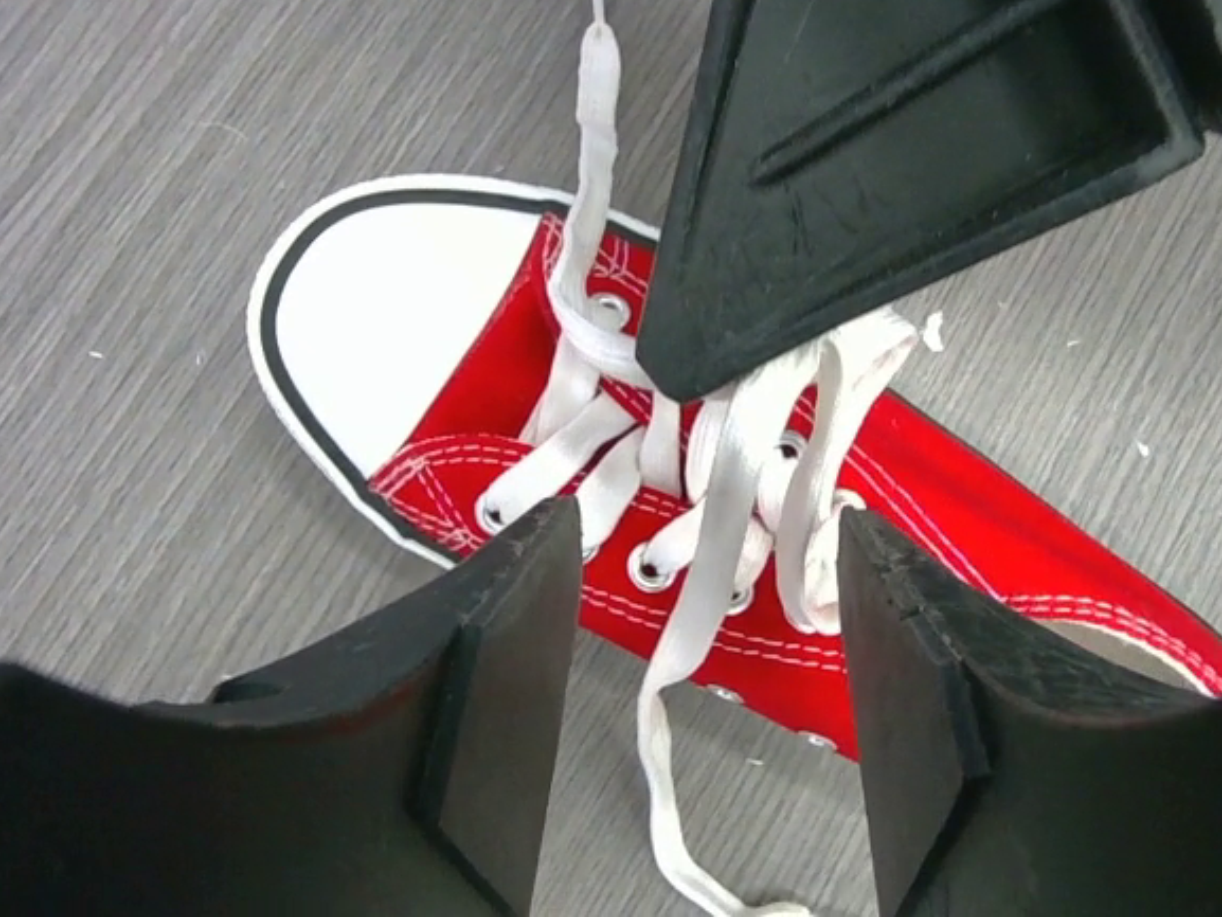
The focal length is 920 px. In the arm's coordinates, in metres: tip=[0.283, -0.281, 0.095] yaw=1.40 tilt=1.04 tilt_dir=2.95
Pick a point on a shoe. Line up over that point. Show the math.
Shoe: pixel (450, 286)
Going straight down, the gripper lands at: (702, 523)
Error right in the image ≈ -0.052 m
Error up in the image ≈ 0.050 m
Image right, in the arm's axes = (cos(yaw), sin(yaw)) = (cos(1.40), sin(1.40)) = (0.170, 0.985)
Image up, in the arm's axes = (-sin(yaw), cos(yaw)) = (-0.985, 0.170)
Move = error right · image right + error up · image up = -0.052 · (0.170, 0.985) + 0.050 · (-0.985, 0.170) = (-0.058, -0.043) m
Goal = tip + move = (0.283, -0.281) + (-0.058, -0.043) = (0.225, -0.324) m
Distance to move = √((-0.058)² + (-0.043)²) = 0.072 m
Lined up before moving (within 0.02 m)? 0.072 ≥ 0.02, so no
